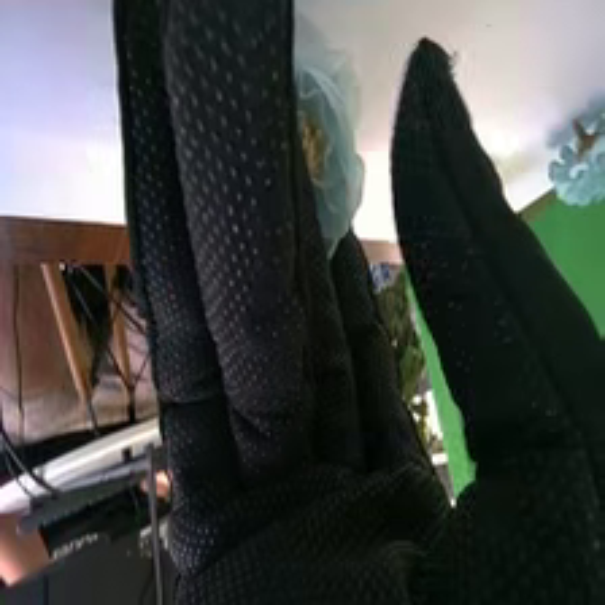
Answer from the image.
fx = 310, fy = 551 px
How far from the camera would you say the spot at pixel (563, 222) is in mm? 993 millimeters
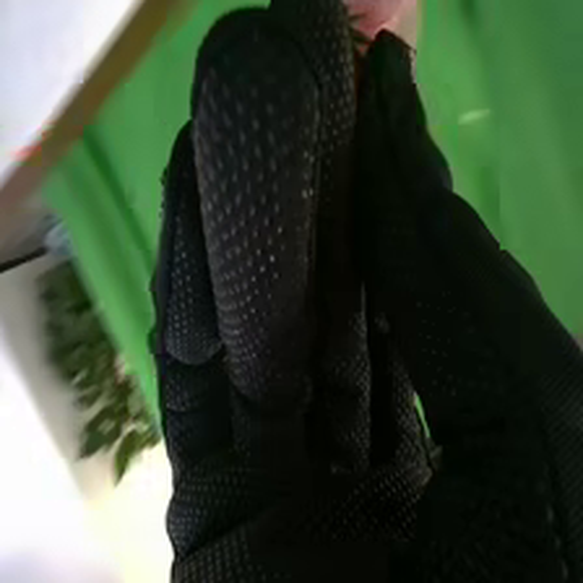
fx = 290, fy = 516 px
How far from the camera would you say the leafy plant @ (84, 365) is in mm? 2535 millimeters
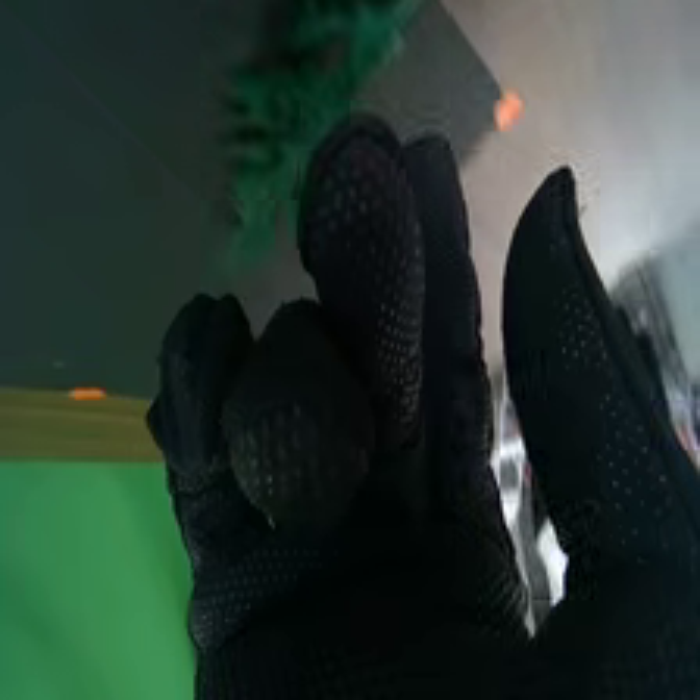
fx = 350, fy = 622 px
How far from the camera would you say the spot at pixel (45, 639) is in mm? 893 millimeters
